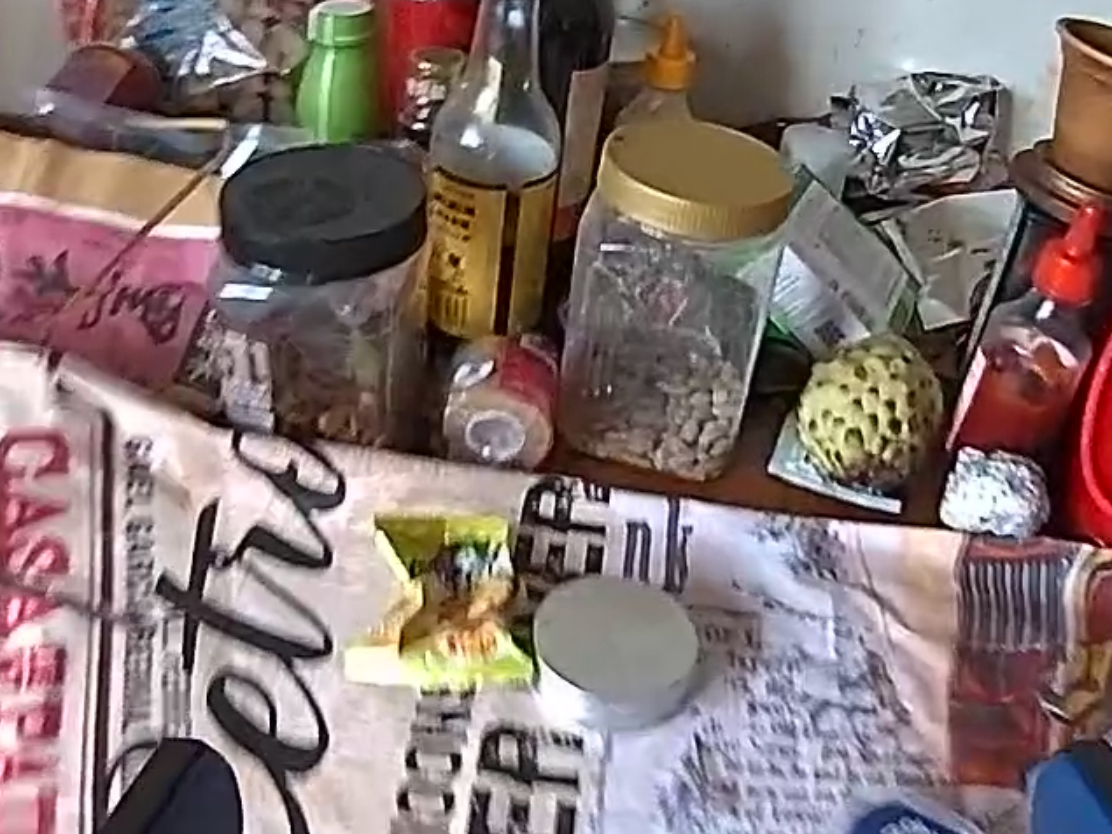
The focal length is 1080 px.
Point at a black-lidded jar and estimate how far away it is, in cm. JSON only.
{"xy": [310, 298], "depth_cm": 42.3}
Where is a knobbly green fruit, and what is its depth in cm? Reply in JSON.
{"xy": [871, 393], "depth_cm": 52.2}
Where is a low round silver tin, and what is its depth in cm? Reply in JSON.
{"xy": [615, 649], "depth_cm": 43.2}
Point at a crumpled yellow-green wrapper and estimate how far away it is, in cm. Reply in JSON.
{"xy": [443, 596], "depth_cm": 45.3}
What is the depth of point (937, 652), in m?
0.48
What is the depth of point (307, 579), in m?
0.46
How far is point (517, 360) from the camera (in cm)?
51.6
